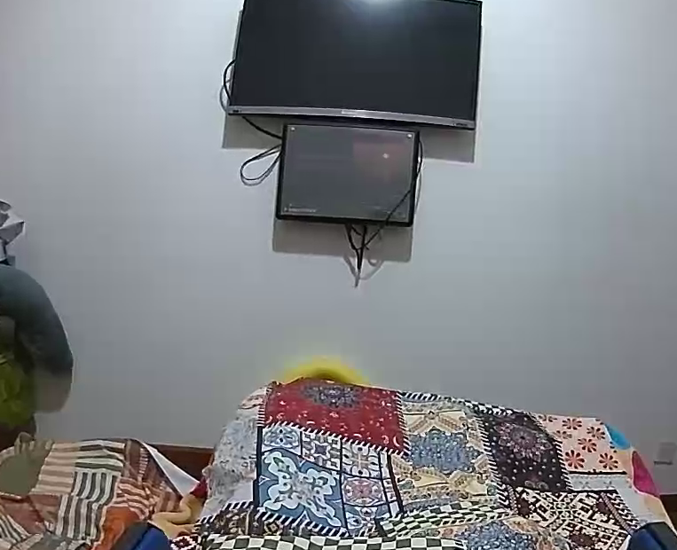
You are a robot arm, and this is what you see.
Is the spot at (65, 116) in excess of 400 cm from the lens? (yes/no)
no
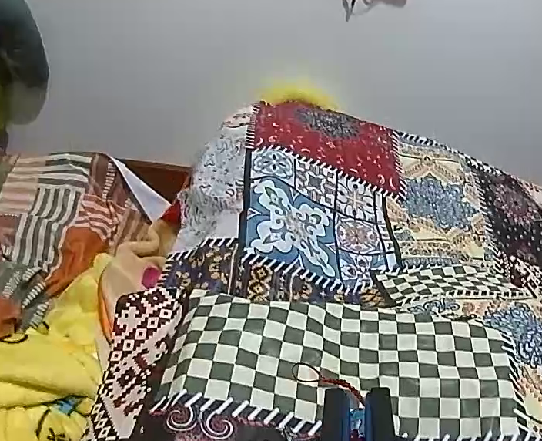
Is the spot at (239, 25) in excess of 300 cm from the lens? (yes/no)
no
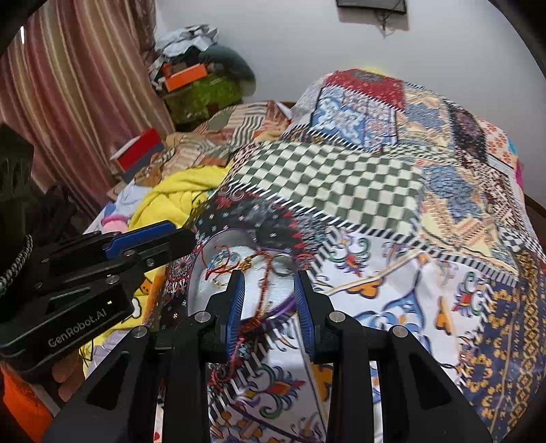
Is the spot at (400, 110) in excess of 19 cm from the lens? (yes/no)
yes
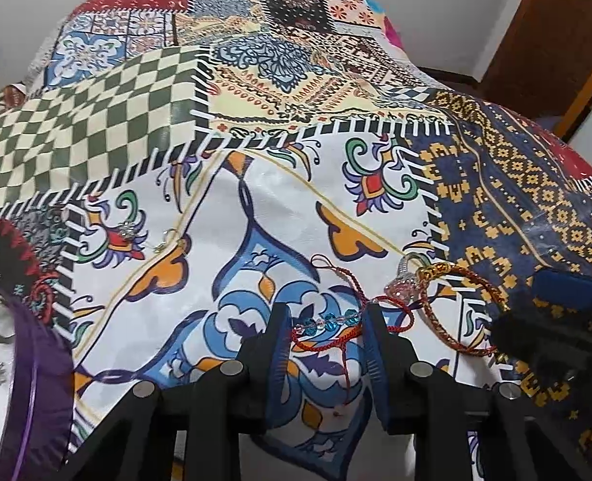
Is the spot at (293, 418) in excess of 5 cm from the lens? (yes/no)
yes
